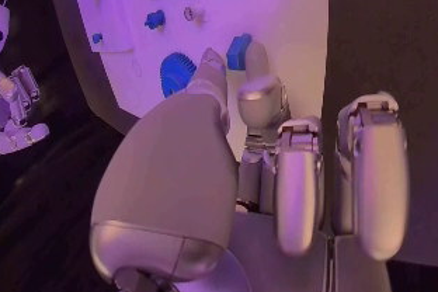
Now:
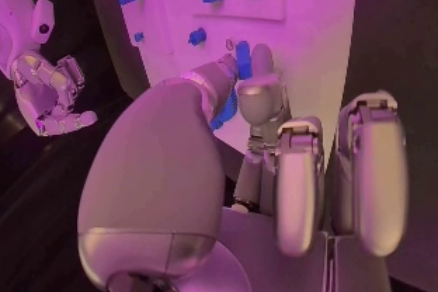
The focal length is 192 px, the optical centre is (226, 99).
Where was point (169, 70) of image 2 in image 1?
[131, 72]
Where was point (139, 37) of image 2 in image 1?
[97, 38]
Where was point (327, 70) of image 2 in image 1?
[304, 20]
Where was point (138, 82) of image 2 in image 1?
[102, 95]
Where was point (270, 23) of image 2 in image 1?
out of view
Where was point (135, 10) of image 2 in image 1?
[92, 8]
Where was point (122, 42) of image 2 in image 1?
[84, 52]
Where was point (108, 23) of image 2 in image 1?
[71, 35]
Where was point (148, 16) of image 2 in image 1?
[105, 11]
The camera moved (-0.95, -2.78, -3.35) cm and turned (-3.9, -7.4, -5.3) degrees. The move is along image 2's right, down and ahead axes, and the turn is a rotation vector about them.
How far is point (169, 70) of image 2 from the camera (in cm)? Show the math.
Same point in image 1: (131, 72)
Lens distortion: too large to triangulate
Depth by eye ≈ 33.8 cm
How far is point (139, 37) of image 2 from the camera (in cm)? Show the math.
Same point in image 1: (97, 38)
Lens distortion: too large to triangulate
Depth by eye ≈ 31.7 cm
